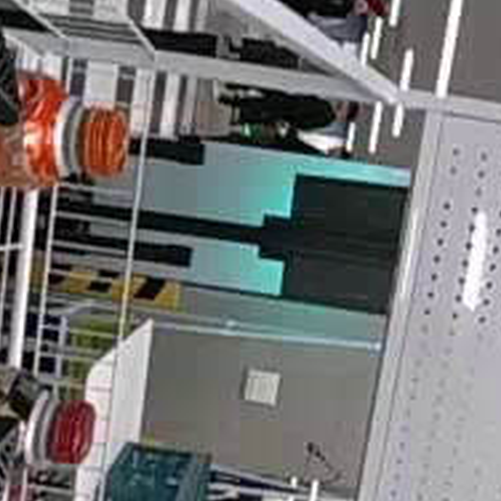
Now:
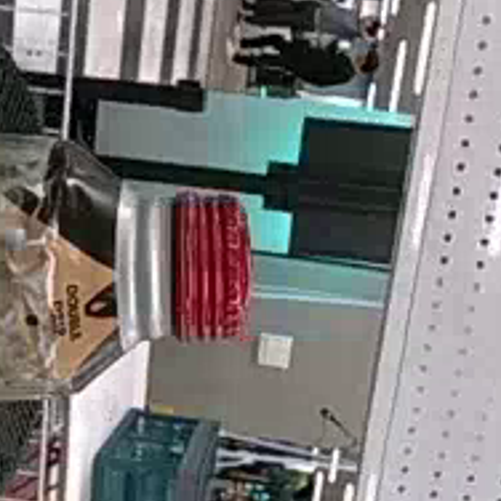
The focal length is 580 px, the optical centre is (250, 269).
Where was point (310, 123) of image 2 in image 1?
[301, 180]
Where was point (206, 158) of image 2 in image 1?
[200, 204]
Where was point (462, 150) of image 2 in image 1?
[438, 246]
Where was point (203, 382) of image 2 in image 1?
[192, 417]
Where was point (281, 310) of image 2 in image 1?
[268, 349]
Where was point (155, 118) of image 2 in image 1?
[157, 171]
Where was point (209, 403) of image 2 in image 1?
[199, 437]
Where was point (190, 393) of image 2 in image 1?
[181, 427]
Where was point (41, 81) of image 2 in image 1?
hidden
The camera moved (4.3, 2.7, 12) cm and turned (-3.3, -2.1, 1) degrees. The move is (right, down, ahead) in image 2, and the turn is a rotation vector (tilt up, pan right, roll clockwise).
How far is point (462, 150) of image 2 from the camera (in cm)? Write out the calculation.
Same point in image 1: (438, 246)
Lens distortion: small
Without the rotation = (438, 246) rotated by (3.3, 2.1, -1) degrees = (462, 208)
Shift in y = 208 - 150 = 58 px
Pixels from centre = 208 - 269 = -61 px
Depth = (focal length × move down - pixels from centre × move ahead) / shift = (580 × 2.7 - (-61) × 12) / 58 = (1566 - (-732)) / 58 = 2298 / 58 = 39.6 cm
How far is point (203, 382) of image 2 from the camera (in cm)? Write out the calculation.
Same point in image 1: (192, 417)
Lens distortion: small
Without the rotation = (192, 417) rotated by (3.3, 2.1, -1) degrees = (216, 382)
Shift in x = 216 - 203 = 13 px
Pixels from centre = 216 - 250 = -34 px
Depth = (focal length × move right - pixels from centre × move ahead) / shift = (580 × 4.3 - (-34) × 12) / 13 = (2494 - (-408)) / 13 = 2902 / 13 = 223.2 cm
